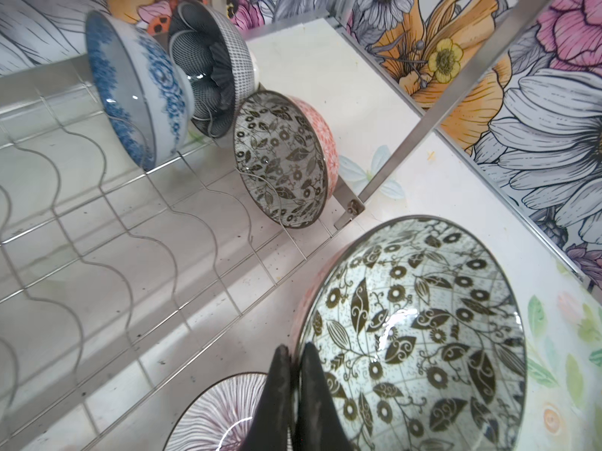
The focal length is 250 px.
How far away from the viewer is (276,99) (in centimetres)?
20.4

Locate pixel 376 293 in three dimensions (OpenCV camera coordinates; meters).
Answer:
(0.044, 0.037, 0.151)

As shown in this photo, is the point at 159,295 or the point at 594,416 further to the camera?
the point at 594,416

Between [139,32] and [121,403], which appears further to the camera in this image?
[121,403]

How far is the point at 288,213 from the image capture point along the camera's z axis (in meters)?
0.261

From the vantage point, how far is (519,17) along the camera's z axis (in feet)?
0.369

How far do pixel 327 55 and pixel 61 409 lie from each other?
0.528 metres

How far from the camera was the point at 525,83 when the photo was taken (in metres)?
0.385

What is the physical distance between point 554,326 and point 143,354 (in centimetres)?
49.2

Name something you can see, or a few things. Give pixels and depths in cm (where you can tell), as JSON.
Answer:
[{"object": "black gridded bowl", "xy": [213, 70], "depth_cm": 28.6}, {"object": "blue floral bowl", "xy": [140, 89]}, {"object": "leaf-patterned bowl", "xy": [412, 332], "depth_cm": 15.4}, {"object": "pink-backed bowl", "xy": [283, 160], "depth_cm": 27.5}]

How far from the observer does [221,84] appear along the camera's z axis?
0.949 ft

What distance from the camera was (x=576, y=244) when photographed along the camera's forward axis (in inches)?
17.56

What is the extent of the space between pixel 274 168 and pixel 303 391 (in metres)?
0.232

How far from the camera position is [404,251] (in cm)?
13.9

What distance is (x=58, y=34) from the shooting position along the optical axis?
0.274 meters

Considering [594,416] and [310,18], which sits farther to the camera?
[310,18]

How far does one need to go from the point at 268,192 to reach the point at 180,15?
0.586 feet

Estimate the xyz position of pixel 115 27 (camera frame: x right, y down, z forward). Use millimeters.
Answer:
(-130, -130, 170)
